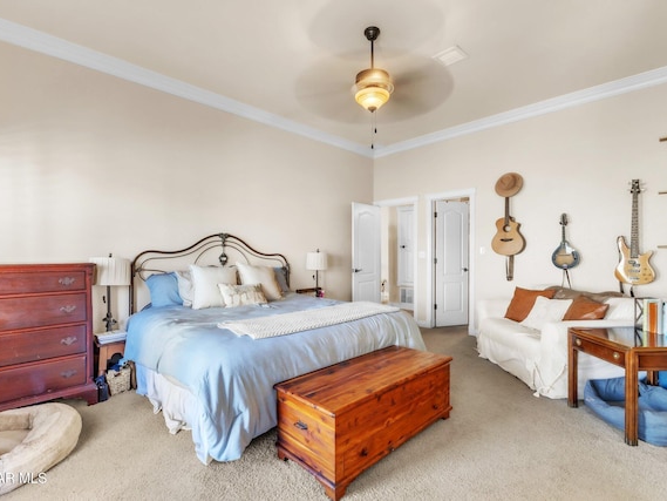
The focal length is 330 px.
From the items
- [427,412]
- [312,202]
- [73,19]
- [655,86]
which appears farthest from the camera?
[312,202]

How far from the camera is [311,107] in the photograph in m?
4.13

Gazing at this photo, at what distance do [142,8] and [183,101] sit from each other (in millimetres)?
1214

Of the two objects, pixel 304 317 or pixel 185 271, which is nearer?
pixel 304 317

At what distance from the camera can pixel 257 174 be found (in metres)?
4.32

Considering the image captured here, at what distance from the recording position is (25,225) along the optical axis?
2792mm

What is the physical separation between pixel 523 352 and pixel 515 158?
2530 millimetres

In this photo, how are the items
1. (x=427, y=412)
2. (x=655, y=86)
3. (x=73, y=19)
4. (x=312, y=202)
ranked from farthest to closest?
(x=312, y=202)
(x=655, y=86)
(x=73, y=19)
(x=427, y=412)

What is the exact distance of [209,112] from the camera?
3.87 m

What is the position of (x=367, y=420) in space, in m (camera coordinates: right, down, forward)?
(0.19, 0.93, 1.81)

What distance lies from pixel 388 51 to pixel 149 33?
2004 millimetres

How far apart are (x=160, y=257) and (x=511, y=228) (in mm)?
4194

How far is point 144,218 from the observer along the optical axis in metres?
3.41

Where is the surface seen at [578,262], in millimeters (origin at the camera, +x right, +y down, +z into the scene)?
(2780, 133, 3720)

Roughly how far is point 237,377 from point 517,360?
263 cm

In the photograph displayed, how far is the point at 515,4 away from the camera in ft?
7.73

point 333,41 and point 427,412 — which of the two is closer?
point 427,412

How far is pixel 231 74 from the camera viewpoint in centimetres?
340

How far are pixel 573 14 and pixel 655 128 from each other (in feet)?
5.65

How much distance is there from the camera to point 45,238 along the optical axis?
2.87 metres

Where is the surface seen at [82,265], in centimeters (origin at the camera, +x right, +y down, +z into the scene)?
(-194, 12, 263)

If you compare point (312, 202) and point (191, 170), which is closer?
point (191, 170)

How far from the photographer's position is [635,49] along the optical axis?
286cm
